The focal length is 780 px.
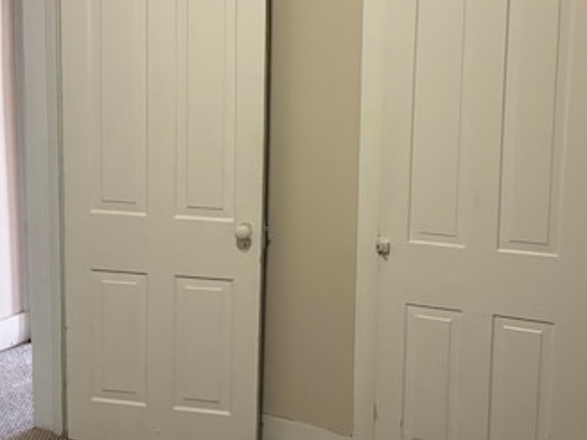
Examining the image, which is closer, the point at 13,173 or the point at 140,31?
the point at 140,31

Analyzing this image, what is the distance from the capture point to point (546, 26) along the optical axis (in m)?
2.30

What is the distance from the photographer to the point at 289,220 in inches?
113

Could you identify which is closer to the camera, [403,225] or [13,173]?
[403,225]

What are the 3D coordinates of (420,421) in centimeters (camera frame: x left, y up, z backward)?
(-44, -69, -270)

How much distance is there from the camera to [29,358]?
161 inches

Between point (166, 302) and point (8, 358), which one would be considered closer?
point (166, 302)

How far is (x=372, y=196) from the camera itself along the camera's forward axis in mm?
2666

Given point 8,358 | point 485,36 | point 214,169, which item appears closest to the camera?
point 485,36

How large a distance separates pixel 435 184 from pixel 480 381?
0.67 metres

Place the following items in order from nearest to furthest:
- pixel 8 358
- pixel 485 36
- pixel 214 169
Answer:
pixel 485 36 → pixel 214 169 → pixel 8 358

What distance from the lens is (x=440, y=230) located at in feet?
8.44

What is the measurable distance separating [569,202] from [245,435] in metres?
1.46

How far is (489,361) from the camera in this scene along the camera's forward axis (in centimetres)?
256

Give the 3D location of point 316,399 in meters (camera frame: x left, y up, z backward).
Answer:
(-0.09, -0.66, -2.92)

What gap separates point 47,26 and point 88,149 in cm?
48

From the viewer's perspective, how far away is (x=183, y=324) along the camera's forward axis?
2968 mm

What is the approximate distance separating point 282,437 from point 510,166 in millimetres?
1354

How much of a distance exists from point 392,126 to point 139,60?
944mm

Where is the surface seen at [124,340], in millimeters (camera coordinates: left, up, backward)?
(634, -451, -3029)

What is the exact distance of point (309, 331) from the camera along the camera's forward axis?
2.91m

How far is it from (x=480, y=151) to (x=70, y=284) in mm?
1618

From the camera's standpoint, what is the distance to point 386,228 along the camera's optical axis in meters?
2.66
